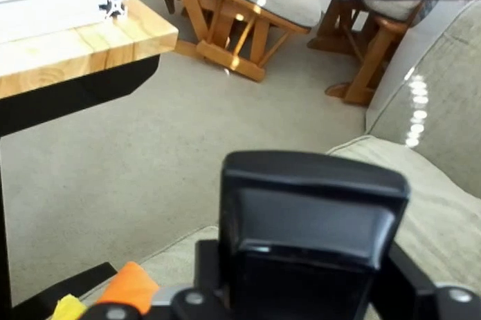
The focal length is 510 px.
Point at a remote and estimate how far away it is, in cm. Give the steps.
Position in the image: (295, 313)
Endpoints: (219, 245), (376, 276)
Size in the image = √((376 - 219)² + (276 - 245)²) = 160 px
True size ≈ 4.5 cm
Depth = focal length × true size / size in the image = 510 × 4.5 / 160 = 14.3 cm
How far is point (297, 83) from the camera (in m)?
2.128
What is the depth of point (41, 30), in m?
0.595
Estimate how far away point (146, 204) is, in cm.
144.3
